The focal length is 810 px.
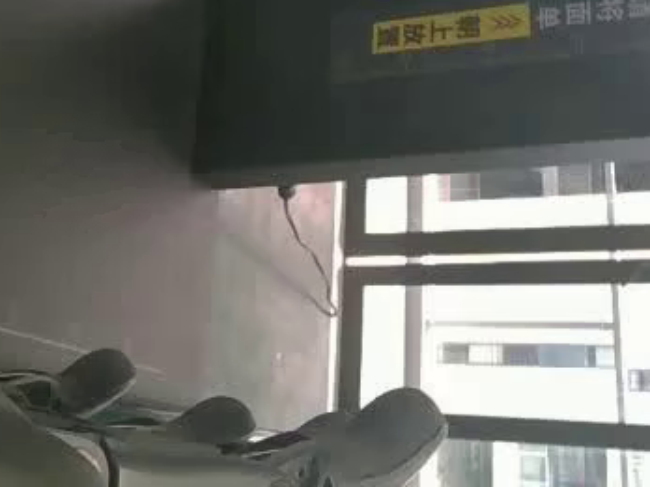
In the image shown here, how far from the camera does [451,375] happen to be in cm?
298.0

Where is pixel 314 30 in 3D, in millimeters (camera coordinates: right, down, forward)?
(-7, -133, 501)

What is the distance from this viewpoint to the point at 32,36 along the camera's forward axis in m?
0.357

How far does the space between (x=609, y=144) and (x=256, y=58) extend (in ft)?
0.705

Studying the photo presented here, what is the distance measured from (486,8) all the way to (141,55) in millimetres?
199

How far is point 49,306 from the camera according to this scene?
14.48 inches

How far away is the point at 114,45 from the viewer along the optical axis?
423 millimetres

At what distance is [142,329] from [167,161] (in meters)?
0.102

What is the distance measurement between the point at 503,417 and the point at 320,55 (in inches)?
100.37

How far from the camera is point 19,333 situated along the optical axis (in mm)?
348

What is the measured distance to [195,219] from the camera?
50.9cm

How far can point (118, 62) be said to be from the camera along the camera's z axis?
42.6cm

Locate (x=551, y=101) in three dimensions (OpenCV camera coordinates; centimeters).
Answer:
(11.9, -7.6, 44.3)

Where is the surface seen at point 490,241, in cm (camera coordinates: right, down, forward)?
(59.2, -1.0, 304.1)

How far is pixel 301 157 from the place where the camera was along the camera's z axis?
0.485 meters

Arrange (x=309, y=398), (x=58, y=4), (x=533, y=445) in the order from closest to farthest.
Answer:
(x=58, y=4), (x=309, y=398), (x=533, y=445)

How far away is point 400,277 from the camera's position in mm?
3143

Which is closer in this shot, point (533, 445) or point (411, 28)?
point (411, 28)

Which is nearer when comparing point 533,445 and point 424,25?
point 424,25

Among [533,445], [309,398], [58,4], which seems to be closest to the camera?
[58,4]

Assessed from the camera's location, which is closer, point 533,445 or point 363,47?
point 363,47

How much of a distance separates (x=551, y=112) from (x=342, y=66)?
0.125m

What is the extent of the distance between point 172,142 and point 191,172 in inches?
1.10
